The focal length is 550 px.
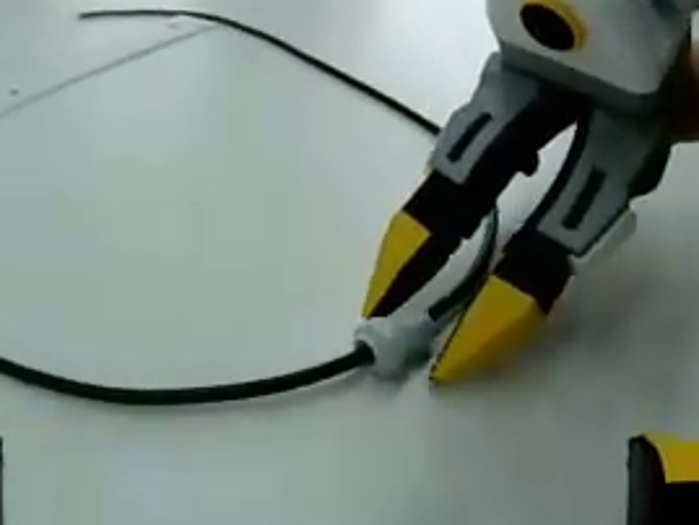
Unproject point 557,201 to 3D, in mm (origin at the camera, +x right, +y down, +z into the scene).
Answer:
(81, -22, 202)

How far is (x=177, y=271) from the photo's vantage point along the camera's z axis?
25.6cm

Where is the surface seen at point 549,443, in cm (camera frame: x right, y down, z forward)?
(7.8, 7.2, 19.8)

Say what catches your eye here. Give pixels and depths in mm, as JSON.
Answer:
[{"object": "gland", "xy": [380, 344], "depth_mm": 211}]

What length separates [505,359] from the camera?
22.9 cm

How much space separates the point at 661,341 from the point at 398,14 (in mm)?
513

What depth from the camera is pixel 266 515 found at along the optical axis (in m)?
0.170

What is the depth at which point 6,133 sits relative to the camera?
34.7 centimetres

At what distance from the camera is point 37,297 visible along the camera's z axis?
9.12 inches

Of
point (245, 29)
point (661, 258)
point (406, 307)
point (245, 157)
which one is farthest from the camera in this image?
point (245, 29)

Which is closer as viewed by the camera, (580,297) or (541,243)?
(541,243)

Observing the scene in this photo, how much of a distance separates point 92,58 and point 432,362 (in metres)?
0.435

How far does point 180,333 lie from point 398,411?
97 mm

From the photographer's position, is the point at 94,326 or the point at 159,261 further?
the point at 159,261

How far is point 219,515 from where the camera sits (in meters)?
0.168

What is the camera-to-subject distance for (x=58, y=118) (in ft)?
1.208

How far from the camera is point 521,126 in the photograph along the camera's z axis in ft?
0.727

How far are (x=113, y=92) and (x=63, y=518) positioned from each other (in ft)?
1.156
